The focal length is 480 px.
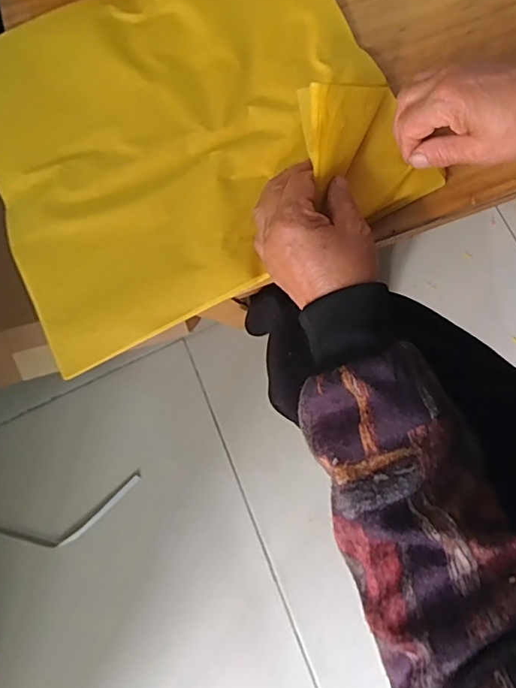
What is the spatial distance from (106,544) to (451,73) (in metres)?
0.834

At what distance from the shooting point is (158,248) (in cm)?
37.4

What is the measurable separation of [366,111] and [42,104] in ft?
0.876

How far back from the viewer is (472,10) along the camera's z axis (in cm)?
34.4

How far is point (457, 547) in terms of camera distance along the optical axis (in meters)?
0.257

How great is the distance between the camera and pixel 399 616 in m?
0.272

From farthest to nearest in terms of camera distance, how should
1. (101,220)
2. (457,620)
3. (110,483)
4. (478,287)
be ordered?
(110,483) > (478,287) > (101,220) > (457,620)

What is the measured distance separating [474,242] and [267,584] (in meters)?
0.623

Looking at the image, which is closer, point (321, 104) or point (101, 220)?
point (321, 104)

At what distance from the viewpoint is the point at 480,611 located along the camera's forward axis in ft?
0.829

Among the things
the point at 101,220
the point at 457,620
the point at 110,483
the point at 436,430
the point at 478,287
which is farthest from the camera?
the point at 110,483

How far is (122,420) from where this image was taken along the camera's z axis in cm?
88.2

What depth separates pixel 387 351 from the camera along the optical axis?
28.1 cm

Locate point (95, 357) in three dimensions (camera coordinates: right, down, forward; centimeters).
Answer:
(-11.0, 0.0, 38.3)

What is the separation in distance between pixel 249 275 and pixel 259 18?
0.748 ft

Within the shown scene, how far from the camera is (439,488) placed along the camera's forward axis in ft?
0.913

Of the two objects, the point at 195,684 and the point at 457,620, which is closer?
the point at 457,620

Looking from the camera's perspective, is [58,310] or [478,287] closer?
[58,310]

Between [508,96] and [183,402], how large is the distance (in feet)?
2.331

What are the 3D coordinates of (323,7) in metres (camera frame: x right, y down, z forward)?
(0.054, -0.296, 0.356)

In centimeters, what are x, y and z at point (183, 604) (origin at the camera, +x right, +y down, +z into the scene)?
(-9.0, 34.9, 84.7)

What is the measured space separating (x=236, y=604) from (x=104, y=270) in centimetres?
61.4

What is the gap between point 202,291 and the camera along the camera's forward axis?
0.366 meters
